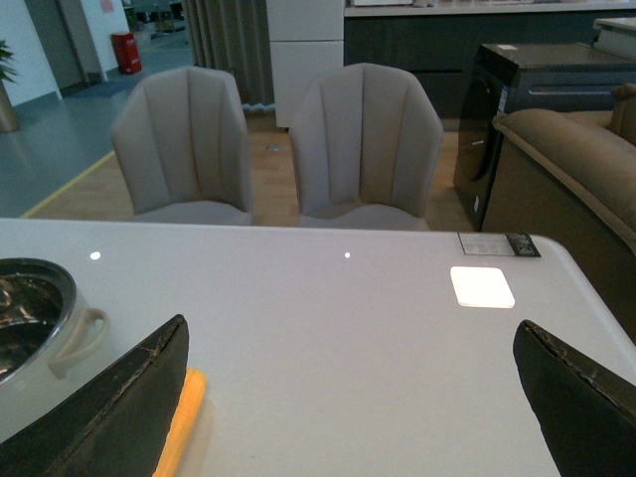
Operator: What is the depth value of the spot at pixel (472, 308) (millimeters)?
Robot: Its depth is about 617 mm.
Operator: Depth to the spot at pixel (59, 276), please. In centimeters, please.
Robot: About 44.4 cm from the camera.
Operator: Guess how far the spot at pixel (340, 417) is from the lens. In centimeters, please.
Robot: That's 46.1 cm.
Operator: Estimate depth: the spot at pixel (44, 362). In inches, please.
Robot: Estimated at 14.3 in.
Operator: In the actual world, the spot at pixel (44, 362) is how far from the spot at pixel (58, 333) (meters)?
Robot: About 0.028 m, straight-line.
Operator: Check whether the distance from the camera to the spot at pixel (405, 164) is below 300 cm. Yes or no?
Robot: yes
